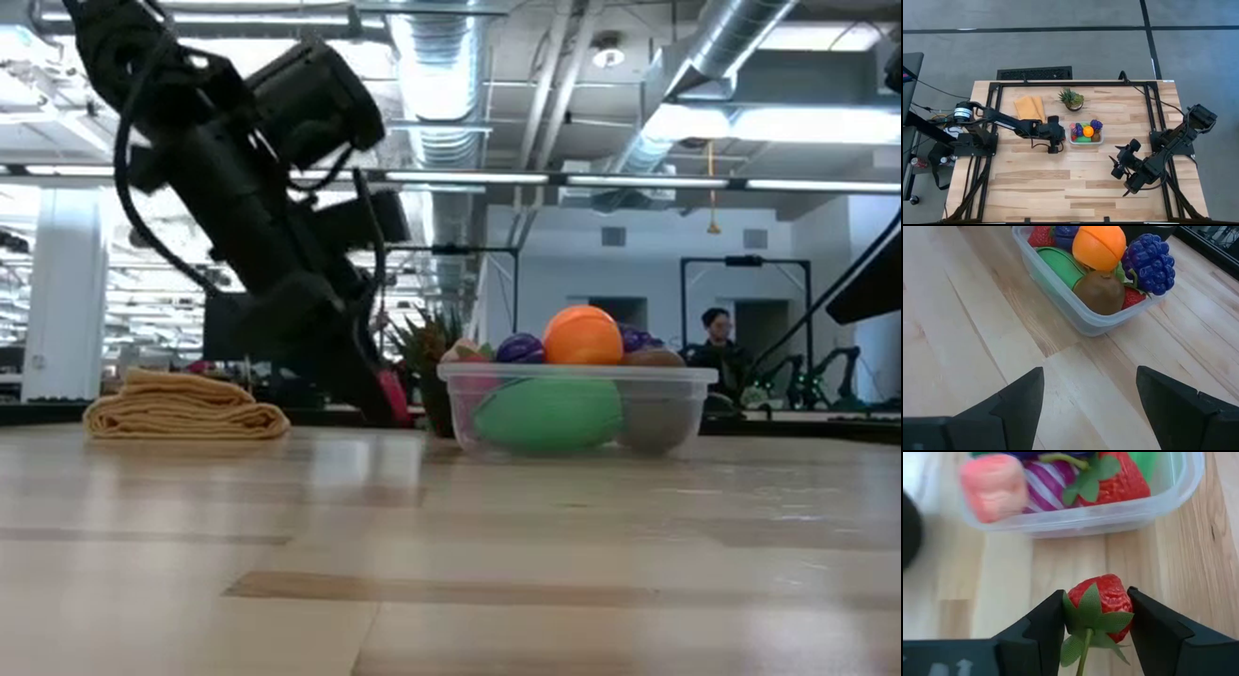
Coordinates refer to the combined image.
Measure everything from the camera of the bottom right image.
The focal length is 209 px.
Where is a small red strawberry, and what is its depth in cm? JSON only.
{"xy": [1103, 598], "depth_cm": 8.7}
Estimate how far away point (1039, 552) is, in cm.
15.4
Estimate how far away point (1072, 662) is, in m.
0.096
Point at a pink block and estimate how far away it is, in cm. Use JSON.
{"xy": [993, 486], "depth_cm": 8.9}
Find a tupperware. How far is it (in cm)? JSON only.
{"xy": [1170, 499], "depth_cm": 8.8}
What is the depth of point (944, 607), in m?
0.161
